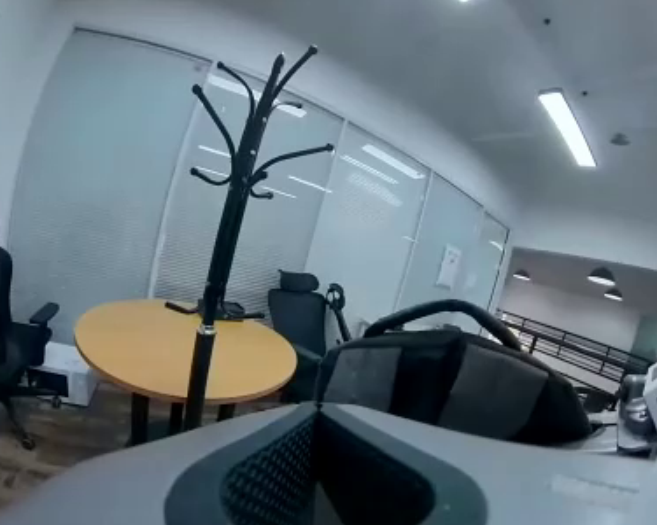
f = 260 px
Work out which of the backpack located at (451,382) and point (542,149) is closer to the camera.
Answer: backpack located at (451,382)
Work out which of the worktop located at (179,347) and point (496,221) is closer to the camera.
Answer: worktop located at (179,347)
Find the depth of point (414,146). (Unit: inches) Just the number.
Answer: 92.3
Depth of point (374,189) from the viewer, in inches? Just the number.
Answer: 86.7
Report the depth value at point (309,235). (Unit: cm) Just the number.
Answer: 196.8
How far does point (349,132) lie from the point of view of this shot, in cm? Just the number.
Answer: 201.2
